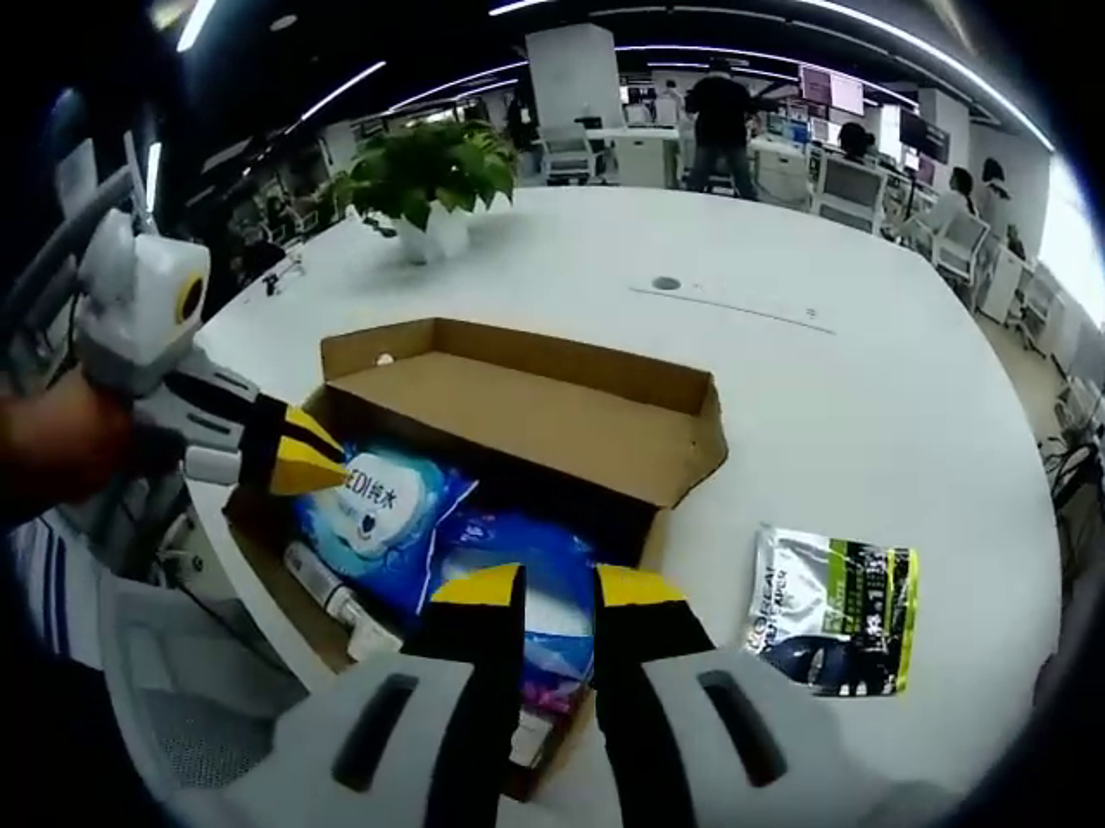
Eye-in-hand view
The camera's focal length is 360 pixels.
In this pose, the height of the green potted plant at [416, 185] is 25.8 centimetres.
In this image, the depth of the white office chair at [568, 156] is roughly 273.3 centimetres.
